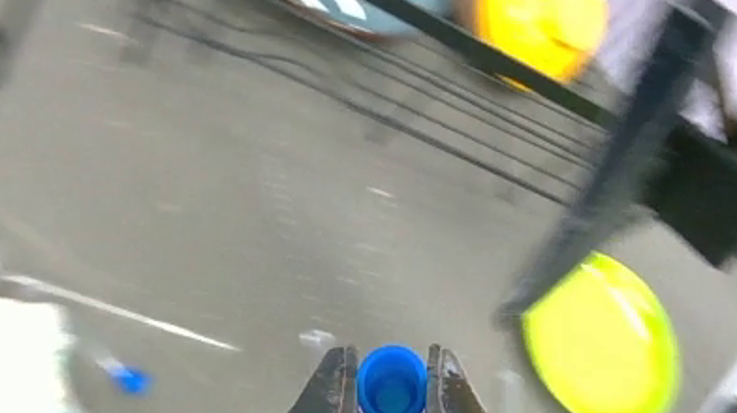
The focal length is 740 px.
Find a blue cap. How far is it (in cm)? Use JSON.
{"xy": [392, 376], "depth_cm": 12.5}
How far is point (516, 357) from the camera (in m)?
0.563
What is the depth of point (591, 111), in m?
0.466
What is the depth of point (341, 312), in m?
0.510
